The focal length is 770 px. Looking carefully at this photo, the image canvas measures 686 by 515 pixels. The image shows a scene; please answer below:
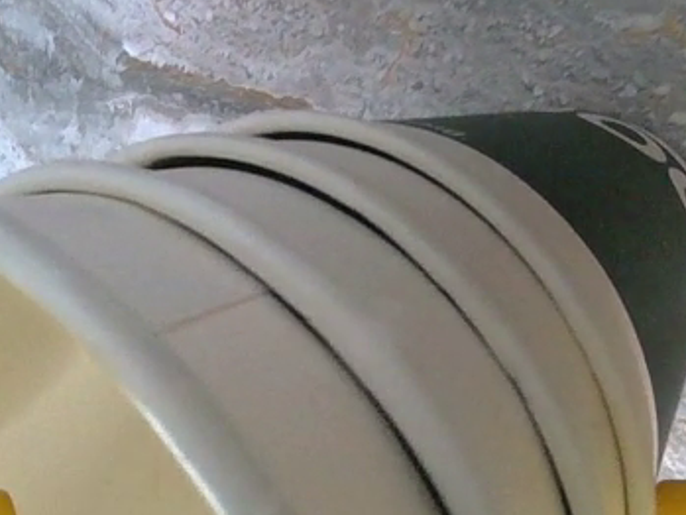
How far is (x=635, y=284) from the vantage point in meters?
0.112

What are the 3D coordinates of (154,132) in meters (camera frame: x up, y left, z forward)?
(0.043, 0.065, 0.262)

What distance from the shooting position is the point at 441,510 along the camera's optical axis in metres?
0.063

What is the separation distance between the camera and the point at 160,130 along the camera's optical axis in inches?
10.26

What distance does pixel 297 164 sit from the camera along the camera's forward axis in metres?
0.082

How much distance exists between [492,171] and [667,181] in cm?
7.0

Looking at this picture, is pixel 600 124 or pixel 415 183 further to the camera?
pixel 600 124

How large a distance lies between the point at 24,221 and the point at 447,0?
0.512ft

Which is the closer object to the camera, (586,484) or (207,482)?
(207,482)

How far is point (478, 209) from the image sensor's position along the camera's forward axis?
8.8 centimetres

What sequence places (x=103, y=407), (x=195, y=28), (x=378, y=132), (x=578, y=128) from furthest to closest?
(x=195, y=28), (x=578, y=128), (x=103, y=407), (x=378, y=132)

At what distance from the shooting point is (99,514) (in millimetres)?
118

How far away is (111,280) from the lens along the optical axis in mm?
57

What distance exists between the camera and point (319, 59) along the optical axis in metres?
0.219

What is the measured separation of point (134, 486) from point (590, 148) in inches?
3.82

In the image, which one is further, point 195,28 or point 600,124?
point 195,28

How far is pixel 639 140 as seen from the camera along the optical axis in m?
0.162

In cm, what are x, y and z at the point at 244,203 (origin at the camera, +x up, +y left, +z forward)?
(0.5, 0.9, 7.2)

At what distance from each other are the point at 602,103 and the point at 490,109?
0.028m

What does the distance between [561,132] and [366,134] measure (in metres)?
0.059

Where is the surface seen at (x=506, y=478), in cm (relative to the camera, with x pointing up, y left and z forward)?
(-1.9, -1.4, 6.7)

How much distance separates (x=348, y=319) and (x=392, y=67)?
0.155 meters

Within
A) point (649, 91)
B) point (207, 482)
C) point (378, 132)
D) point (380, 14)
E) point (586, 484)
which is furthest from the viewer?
point (380, 14)
